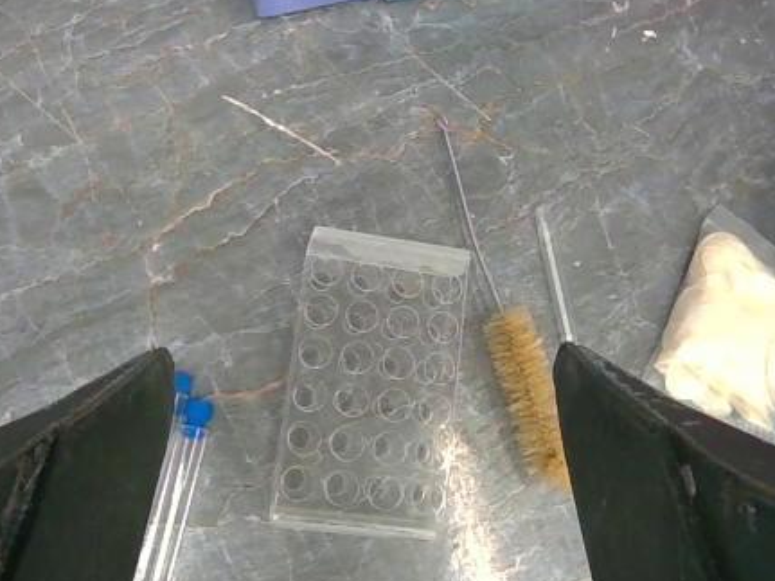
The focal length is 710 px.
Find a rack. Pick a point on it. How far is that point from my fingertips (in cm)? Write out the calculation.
Where the fingertips would meet: pixel (363, 366), depth ≈ 14.9 cm
Rack: pixel (371, 378), depth ≈ 34.3 cm
Forward = object depth - fingertip depth = 34.3 - 14.9 = 19.4 cm
Right of the fingertips ≈ 0.1 cm
Down from the fingertips ≈ 3.0 cm
Total distance = √(forward² + right² + down²) = √(19.4² + 0.1² + 3.0²) = 19.6 cm
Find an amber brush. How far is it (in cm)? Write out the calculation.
Location: (524, 411)
Edges: (439, 117), (561, 484)
Apparent size = √((561 - 439)² + (484 - 117)²) = 387 px
True size ≈ 20.0 cm
Depth = focal length × true size / apparent size = 710 × 20.0 / 387 = 36.7 cm
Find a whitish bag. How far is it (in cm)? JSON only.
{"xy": [748, 326], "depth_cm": 36.4}
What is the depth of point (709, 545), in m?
0.081
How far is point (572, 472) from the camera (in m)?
0.136
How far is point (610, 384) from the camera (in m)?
0.117
